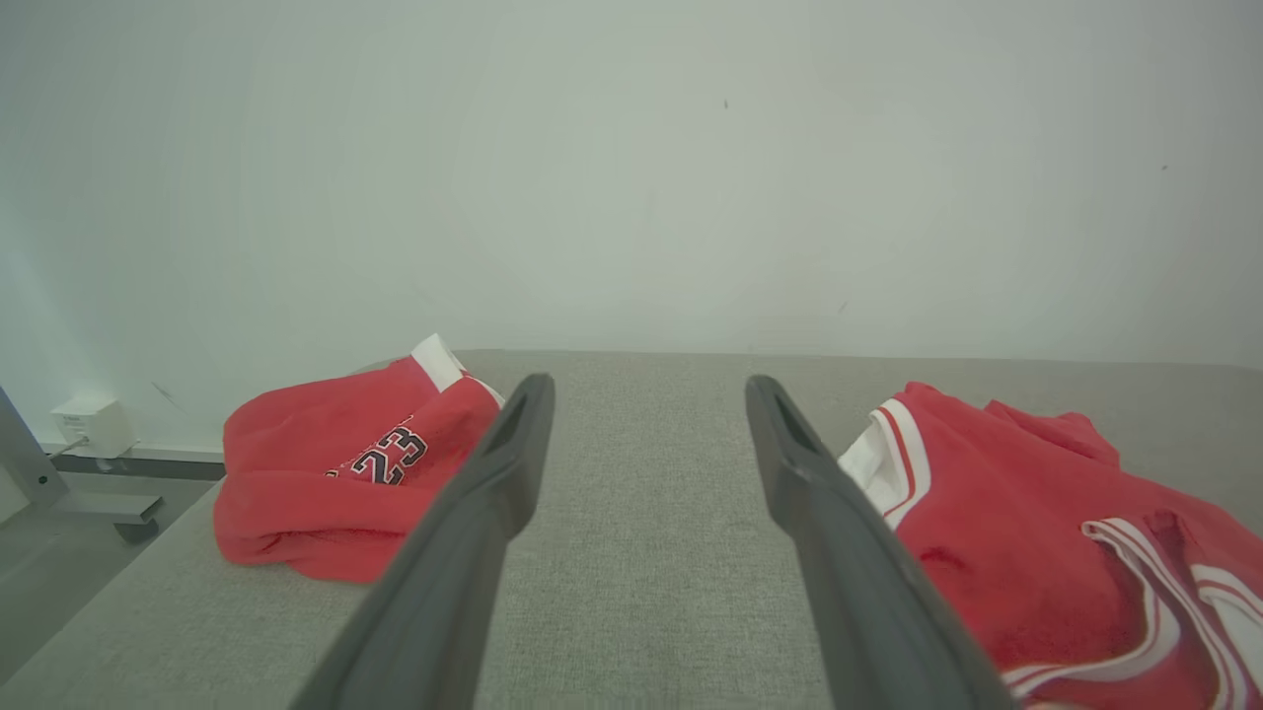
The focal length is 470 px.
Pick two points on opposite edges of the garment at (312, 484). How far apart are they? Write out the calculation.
Actual size ≈ 16.8 cm
Endpoints: (255, 563), (408, 356)
Apparent size = √((408 − 255)² + (563 − 356)²) = 257 px
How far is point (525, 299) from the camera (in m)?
0.646
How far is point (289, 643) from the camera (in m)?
0.217
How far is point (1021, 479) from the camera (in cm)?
24.1
